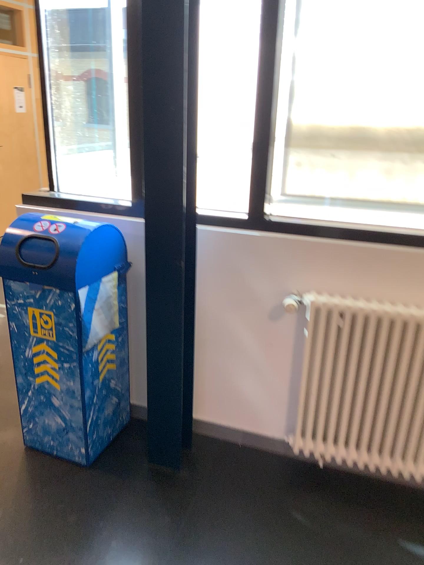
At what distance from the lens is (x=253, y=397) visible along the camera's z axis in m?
2.19

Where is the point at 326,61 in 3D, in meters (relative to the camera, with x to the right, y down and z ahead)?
(0.46, -0.85, 1.85)

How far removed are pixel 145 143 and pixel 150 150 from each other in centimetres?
3

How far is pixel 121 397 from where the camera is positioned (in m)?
2.30

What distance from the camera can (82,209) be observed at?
2.21 meters

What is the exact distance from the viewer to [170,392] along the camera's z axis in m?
1.98

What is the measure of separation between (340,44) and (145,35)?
77 cm

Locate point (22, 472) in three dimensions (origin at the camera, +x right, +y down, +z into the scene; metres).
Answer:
(-0.84, 0.87, 2.08)

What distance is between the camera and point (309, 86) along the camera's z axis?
1900 millimetres

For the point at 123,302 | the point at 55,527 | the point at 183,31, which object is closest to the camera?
the point at 183,31

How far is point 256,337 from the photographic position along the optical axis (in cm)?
209

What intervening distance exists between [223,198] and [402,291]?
0.80 m

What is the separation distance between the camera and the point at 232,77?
1802 millimetres

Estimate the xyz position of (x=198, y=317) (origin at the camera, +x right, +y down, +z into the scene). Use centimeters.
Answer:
(-6, 19, 214)

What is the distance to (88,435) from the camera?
2.01 meters

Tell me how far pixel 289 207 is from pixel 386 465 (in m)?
1.14

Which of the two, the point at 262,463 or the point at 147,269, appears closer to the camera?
the point at 147,269

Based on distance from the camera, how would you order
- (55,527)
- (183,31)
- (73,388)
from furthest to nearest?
(73,388) > (55,527) > (183,31)

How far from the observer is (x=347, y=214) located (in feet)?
6.38

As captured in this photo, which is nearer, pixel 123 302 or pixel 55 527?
pixel 55 527

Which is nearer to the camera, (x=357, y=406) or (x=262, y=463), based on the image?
(x=357, y=406)

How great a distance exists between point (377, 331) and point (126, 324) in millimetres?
1095

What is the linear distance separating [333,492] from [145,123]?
170 centimetres
